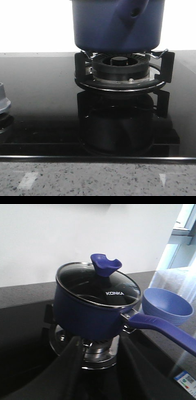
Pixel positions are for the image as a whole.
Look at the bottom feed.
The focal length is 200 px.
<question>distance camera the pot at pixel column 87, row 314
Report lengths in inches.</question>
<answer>12.9</answer>
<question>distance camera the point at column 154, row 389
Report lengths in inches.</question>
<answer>2.7</answer>
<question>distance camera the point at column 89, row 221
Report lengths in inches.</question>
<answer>23.4</answer>
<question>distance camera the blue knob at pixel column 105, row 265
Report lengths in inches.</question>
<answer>14.2</answer>
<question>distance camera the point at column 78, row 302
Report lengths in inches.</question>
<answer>12.6</answer>
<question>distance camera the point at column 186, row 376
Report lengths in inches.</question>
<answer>17.3</answer>
